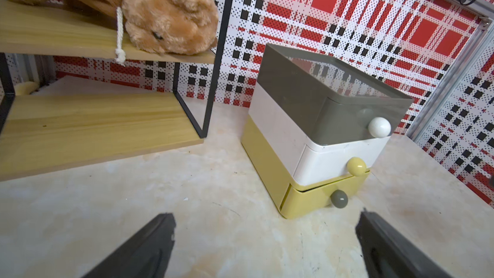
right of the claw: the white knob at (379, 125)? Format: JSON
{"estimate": true}
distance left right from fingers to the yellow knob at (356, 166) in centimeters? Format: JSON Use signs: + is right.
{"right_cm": 14.2}
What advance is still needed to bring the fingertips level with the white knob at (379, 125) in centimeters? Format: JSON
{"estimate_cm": 18.0}
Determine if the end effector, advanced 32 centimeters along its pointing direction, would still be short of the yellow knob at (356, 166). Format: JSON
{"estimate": false}
